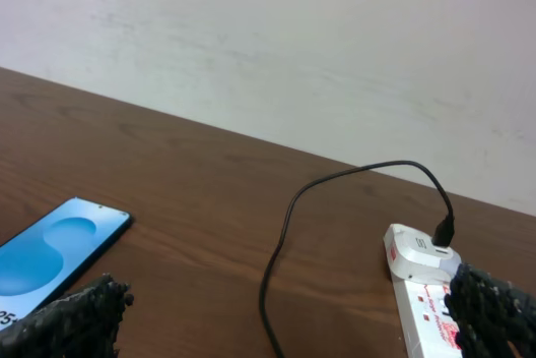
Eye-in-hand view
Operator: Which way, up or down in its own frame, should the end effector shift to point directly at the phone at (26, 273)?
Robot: Down
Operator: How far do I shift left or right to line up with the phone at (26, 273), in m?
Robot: Left 0.209 metres
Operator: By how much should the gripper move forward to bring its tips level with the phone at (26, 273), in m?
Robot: 0.142 metres
